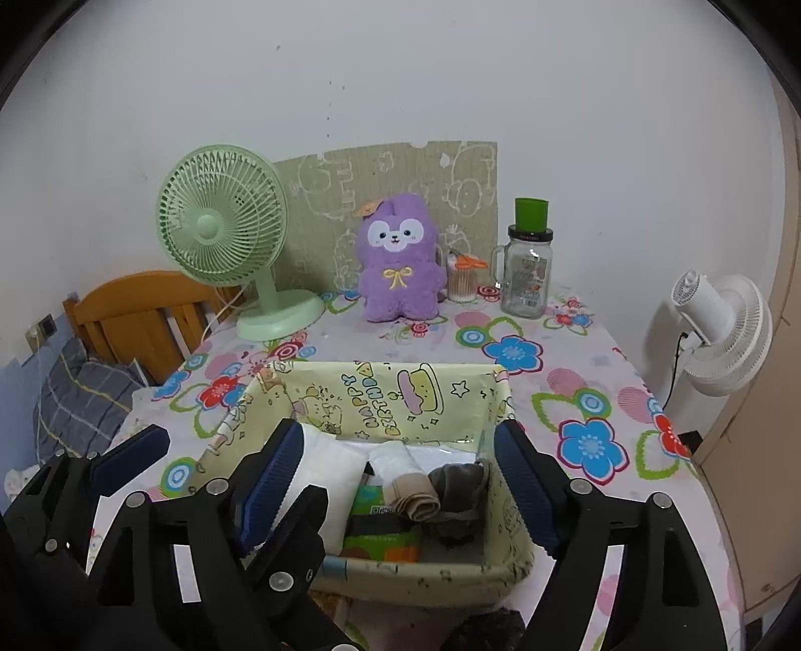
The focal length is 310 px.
Query: Switching sharp focus from the purple plush to the beige roll, should the focus distance move nearer or farther?
[1] nearer [2] farther
Result: 1
Query: If you spun the picture half a turn, which of the green packet near (380, 541) or the purple plush would sit lower in the frame?
[1] the green packet [2] the purple plush
Result: 2
